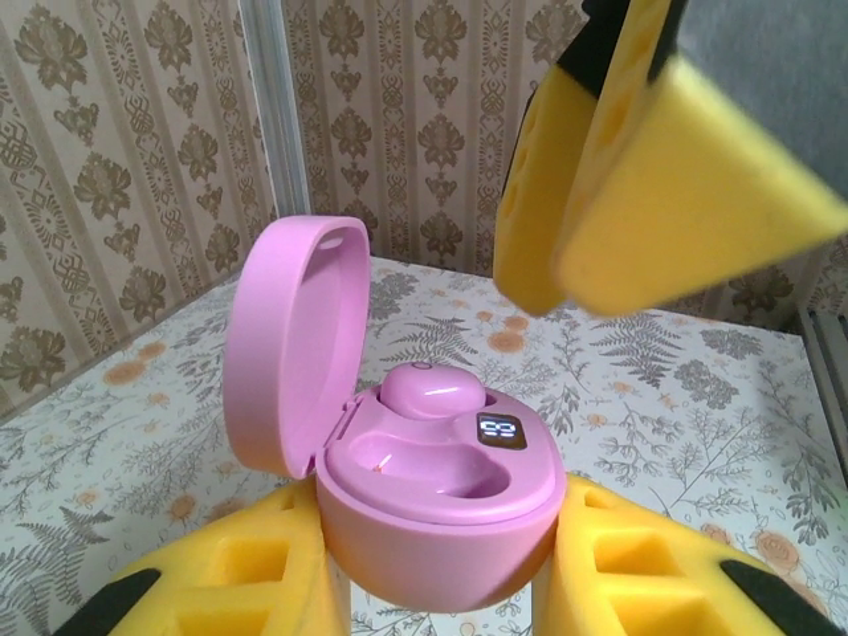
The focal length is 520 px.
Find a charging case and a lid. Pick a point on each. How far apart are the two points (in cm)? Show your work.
Charging case: pixel (440, 509), depth ≈ 6.5 cm
Lid: pixel (269, 351), depth ≈ 6.2 cm
Gap in the image plane ≈ 2.9 cm
Depth gap = 6.5 - 6.2 = 0.3 cm
Total distance = √(gap in the image plane² + depth gap²) = √(2.9² + 0.3²) = 2.9 cm
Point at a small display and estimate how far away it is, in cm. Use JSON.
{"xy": [498, 431], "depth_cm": 9.1}
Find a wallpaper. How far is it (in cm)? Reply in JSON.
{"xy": [137, 195], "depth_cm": 60.3}
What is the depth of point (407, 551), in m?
0.065
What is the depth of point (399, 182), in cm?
75.8
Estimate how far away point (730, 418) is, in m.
0.470
